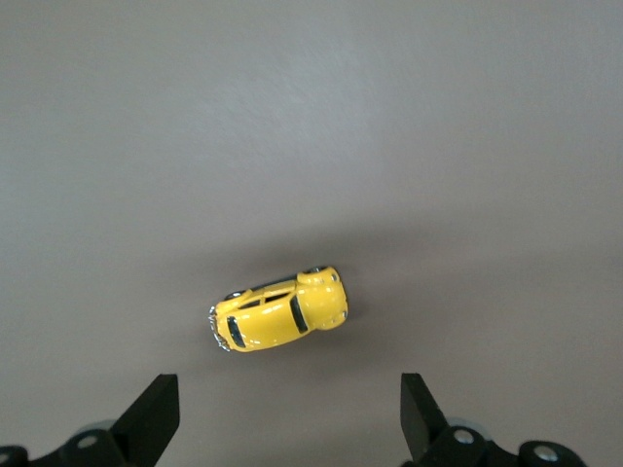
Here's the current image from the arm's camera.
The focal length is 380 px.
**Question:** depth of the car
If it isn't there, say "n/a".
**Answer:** I'd say 27.8 cm.

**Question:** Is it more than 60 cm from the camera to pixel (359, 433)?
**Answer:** No

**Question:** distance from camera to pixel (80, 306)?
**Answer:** Its depth is about 30.9 cm.

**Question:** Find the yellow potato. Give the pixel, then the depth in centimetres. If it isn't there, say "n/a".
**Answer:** n/a

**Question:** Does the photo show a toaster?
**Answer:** No

